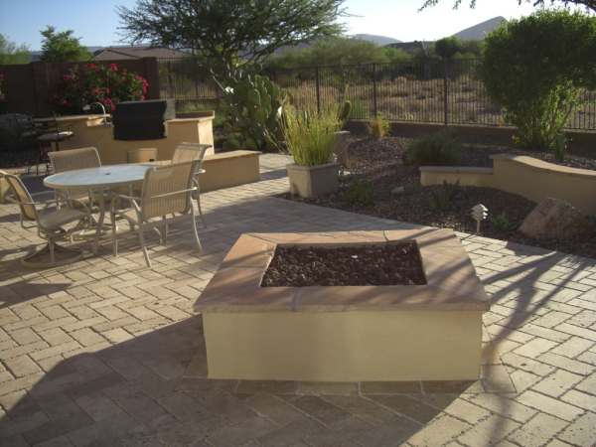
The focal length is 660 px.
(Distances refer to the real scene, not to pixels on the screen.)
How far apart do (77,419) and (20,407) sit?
1.27 ft

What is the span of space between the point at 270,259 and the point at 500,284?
6.03 ft

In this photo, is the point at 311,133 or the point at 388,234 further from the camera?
the point at 311,133

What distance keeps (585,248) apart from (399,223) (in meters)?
1.90

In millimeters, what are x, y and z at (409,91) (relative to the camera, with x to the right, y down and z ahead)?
(2753, -3242, 16203)

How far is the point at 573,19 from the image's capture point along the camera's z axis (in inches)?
369

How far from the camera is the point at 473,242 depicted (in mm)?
6133

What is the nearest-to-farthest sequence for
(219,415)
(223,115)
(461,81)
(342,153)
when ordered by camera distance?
1. (219,415)
2. (342,153)
3. (461,81)
4. (223,115)

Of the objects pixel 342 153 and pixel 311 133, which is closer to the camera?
pixel 311 133

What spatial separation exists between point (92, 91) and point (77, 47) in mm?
23893

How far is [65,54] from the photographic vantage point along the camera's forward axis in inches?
1335

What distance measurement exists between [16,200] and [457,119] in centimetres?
957

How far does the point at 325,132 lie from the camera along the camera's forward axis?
8.63 metres

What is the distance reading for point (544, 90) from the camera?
9641mm

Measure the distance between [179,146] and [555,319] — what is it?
465cm

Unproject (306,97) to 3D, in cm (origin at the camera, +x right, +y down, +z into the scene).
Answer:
(21, -311, 1628)

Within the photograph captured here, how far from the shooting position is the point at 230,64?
60.4 feet

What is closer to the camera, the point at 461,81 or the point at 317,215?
the point at 317,215

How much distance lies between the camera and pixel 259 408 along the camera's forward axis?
130 inches

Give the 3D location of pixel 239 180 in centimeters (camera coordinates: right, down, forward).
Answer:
(-88, -65, 996)

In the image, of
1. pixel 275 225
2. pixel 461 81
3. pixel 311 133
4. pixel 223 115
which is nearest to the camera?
pixel 275 225

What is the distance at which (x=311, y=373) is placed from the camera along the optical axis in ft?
11.7

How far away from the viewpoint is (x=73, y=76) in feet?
48.3
